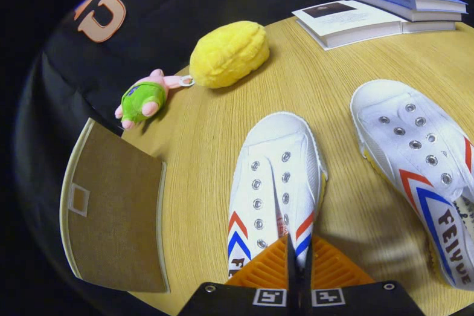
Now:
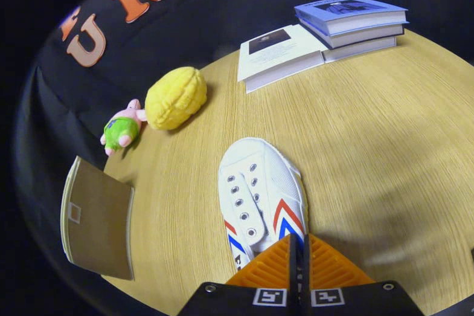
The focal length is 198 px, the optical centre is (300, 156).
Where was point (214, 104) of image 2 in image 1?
[282, 61]
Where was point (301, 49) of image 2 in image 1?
[378, 18]
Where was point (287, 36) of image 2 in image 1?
[349, 7]
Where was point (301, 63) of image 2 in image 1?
[380, 29]
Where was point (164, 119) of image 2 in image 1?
[222, 70]
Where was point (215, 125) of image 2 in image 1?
[296, 80]
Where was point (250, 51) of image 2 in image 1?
[313, 16]
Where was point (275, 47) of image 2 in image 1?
[344, 13]
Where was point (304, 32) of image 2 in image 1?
[367, 6]
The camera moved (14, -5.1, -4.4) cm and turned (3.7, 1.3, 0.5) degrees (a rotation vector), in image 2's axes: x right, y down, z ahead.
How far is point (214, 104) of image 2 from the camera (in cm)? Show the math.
In image 1: (282, 61)
Lens distortion: too large to triangulate
Depth by eye: about 37.8 cm
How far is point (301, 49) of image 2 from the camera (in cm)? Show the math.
In image 1: (378, 18)
Lens distortion: too large to triangulate
Depth by eye: about 32.9 cm
